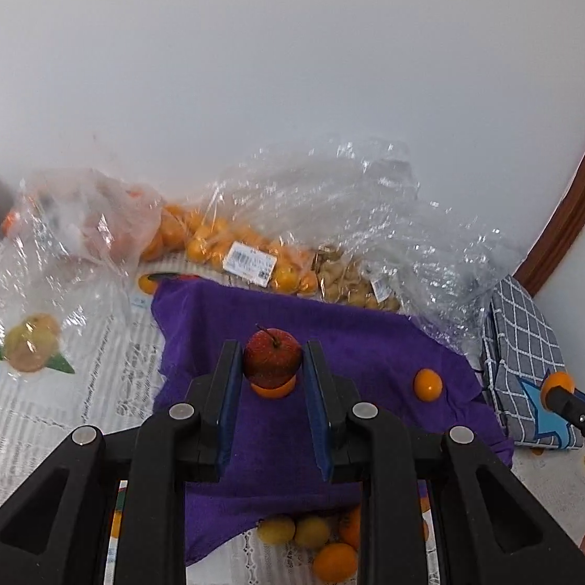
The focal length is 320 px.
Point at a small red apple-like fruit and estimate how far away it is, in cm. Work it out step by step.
Pixel: (271, 352)
Edges: (245, 346), (296, 371)
Size in pixels = √((296 - 245)² + (371 - 346)²) = 57 px
Real size ≈ 2.1 cm
Depth = focal length × real size / size in pixels = 320 × 2.1 / 57 = 11.8 cm
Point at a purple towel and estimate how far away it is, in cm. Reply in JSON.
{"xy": [379, 349], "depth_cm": 35.5}
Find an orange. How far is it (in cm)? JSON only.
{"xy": [350, 522], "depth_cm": 17.1}
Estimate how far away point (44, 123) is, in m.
0.334
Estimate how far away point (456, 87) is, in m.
0.352
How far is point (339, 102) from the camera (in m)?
0.370
